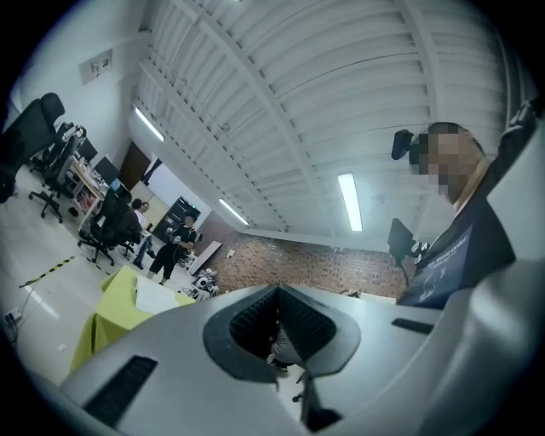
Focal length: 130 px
Prompt: What is the depth value of the surface at x=188, y=142? I need it in m.
Response: It's about 2.62 m away.

Prompt: Next, the distance between the surface at x=204, y=150 and the surface at x=188, y=142. I need it in m.
Response: About 0.59 m apart.

Prompt: Tell me the distance between the camera and the surface at x=292, y=117. I need it in m.
Response: 1.44 m, roughly.

Prompt: depth check: the surface at x=189, y=262 beyond the surface at x=192, y=291? Yes or no?
Response: yes

Prompt: What's the depth to the surface at x=344, y=236? I need it in m.
Response: That's 2.79 m.

